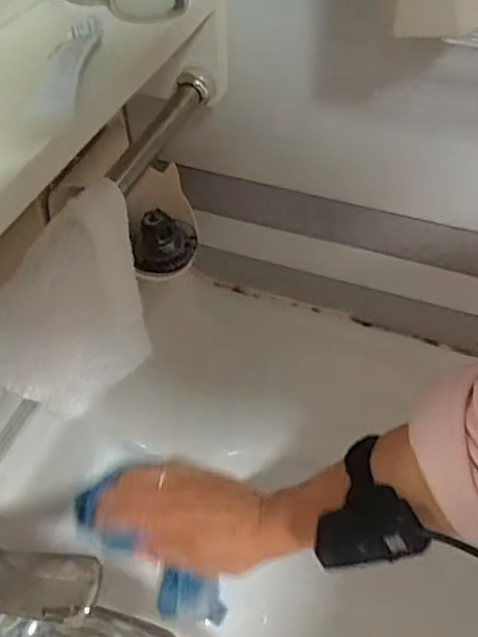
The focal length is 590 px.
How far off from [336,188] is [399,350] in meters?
0.200

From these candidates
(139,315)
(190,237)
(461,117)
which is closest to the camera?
(139,315)

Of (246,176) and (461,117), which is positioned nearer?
(461,117)

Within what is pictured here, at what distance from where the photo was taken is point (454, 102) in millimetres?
405

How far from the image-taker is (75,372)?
335mm

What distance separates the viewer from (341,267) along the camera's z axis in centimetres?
57.4

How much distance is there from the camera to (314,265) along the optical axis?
1.919 ft

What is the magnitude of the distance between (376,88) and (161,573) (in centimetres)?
43.0

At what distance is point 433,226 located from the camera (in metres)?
0.503

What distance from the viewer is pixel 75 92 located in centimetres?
26.9

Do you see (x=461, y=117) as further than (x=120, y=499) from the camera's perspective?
No

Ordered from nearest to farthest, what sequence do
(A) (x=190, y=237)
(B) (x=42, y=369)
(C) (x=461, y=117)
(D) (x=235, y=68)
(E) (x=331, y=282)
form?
(B) (x=42, y=369) → (C) (x=461, y=117) → (D) (x=235, y=68) → (A) (x=190, y=237) → (E) (x=331, y=282)

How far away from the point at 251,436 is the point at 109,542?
0.530 feet

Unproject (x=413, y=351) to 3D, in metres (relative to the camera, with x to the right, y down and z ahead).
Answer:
(0.180, 0.032, 0.609)

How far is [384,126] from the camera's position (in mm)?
438

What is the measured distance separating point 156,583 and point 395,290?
0.336 metres

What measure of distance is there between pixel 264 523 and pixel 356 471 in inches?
3.89

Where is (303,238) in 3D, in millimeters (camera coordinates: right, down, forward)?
(63, -79, 562)

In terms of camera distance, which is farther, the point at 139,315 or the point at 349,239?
the point at 349,239

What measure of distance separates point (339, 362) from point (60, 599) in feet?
1.167

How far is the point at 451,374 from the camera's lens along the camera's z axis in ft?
1.961

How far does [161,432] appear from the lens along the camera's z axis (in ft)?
1.942

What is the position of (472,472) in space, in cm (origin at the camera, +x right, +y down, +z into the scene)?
(14.4, 9.3, 37.6)
